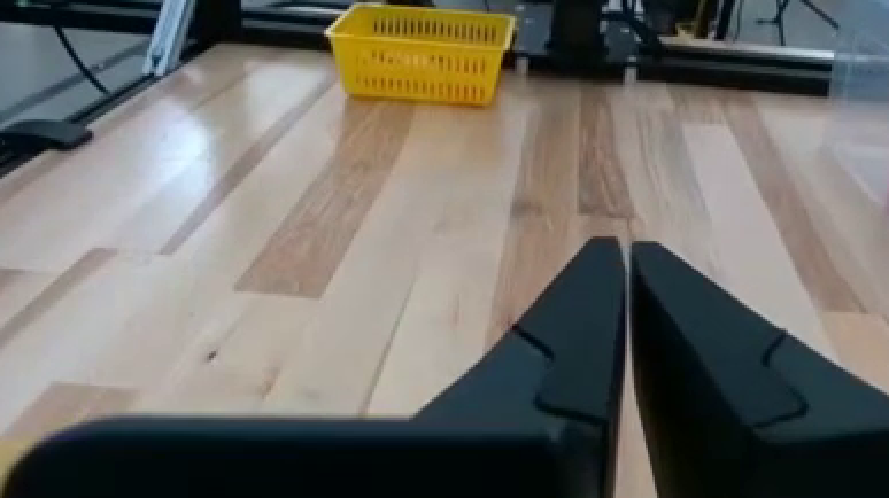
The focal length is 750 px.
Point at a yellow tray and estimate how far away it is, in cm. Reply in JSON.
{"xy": [414, 53], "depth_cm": 62.2}
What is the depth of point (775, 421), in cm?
5.8
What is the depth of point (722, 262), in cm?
44.8
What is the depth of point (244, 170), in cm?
50.1
